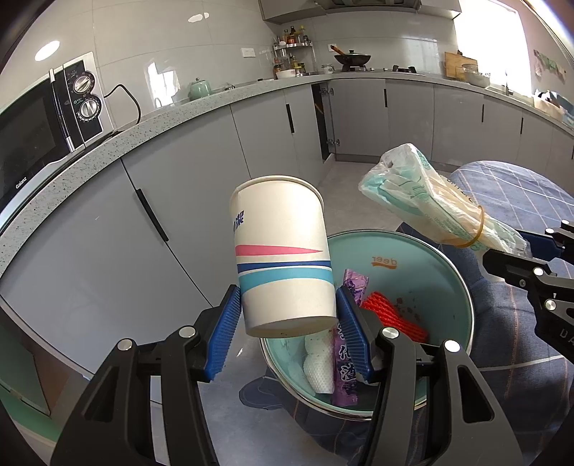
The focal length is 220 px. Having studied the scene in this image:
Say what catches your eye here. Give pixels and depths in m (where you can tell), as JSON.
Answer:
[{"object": "white paper cup", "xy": [281, 251], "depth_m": 0.110}, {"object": "teal basin", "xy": [423, 251], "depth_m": 0.229}, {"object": "purple wrapper", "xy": [346, 362]}]

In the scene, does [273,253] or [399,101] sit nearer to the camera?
[273,253]

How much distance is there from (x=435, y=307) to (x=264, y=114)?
0.82 m

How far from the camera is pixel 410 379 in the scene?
5.0 cm

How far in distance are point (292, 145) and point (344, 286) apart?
101.1cm

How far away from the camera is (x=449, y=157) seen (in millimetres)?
1354

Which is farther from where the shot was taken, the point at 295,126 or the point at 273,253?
the point at 295,126

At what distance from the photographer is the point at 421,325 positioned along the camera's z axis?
0.25m

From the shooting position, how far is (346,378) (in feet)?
0.81

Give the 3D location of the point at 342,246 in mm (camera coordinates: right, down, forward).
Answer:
(71, 14, 280)

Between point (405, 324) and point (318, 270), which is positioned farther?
point (405, 324)

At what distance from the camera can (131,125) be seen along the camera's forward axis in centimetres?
74.8

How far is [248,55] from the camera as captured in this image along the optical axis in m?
1.30

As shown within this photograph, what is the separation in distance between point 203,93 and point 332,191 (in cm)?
103.4

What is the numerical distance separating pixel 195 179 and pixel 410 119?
159.5cm

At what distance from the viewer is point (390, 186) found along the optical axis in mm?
145

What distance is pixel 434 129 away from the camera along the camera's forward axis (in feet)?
4.19

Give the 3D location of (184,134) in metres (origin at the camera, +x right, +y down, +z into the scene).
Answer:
(-0.256, -0.255, 0.470)
